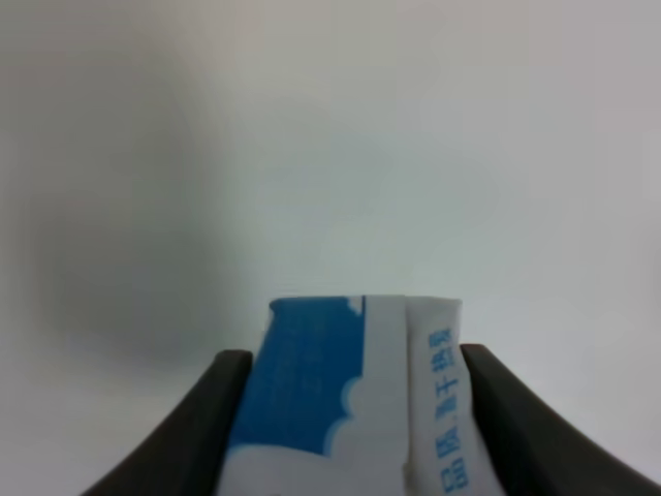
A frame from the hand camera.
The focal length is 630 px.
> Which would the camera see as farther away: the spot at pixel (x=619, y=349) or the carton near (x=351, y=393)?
The spot at pixel (x=619, y=349)
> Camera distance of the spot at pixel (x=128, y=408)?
22.6 cm
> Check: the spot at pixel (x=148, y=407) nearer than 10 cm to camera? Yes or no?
No
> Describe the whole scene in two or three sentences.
A blue and white package with blue Chinese characters on its side is held between two dark gripper fingers at the bottom of the view. Behind it is a blurry, pale grey surface with a soft darker shadow on the left. No other objects can be clearly made out.
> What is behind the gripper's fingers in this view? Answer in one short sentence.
A blurry, pale grey surface is behind the gripper's fingers.
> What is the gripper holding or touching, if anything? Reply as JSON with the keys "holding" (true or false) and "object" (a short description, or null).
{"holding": true, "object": "blue and white package with blue Chinese characters on one side"}
